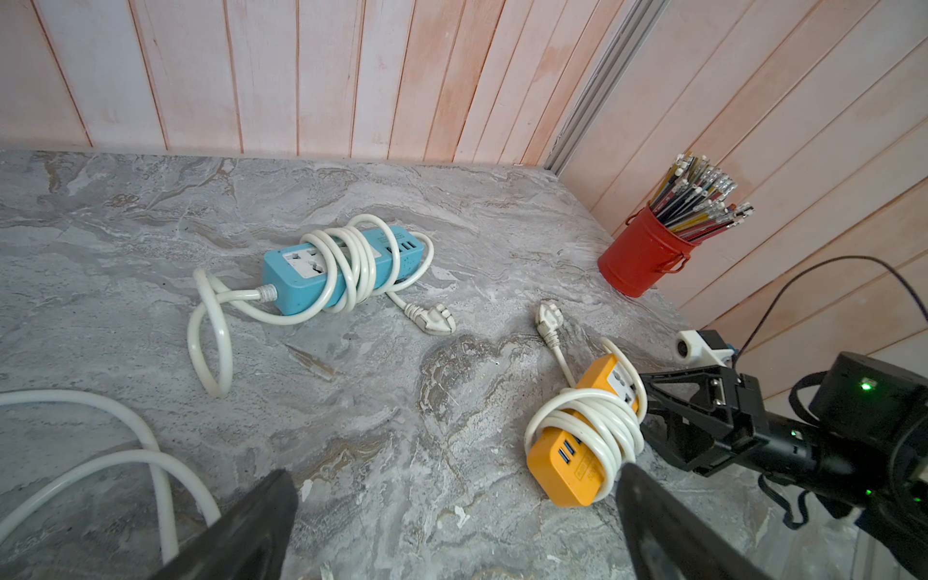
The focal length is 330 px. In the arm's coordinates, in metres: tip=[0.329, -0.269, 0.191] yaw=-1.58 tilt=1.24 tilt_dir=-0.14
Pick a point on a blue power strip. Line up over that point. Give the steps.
Blue power strip: pixel (295, 267)
Where the gripper would land: (365, 559)
Error right in the image: about -0.096 m
Error up in the image: about 0.167 m
Image right, in the arm's axes = (cos(yaw), sin(yaw)) = (cos(-1.58), sin(-1.58)) = (-0.009, -1.000)
Image up, in the arm's axes = (-sin(yaw), cos(yaw)) = (1.000, -0.009)
Move = error right * image right + error up * image up = -0.096 * (-0.009, -1.000) + 0.167 * (1.000, -0.009) = (0.168, 0.094) m
Goal = tip + move = (0.329, -0.269) + (0.168, 0.094) = (0.497, -0.175) m
Distance to move = sqrt(0.168^2 + 0.094^2) = 0.193 m
Lined up to begin with (within 0.02 m)? 0.193 >= 0.02, so no
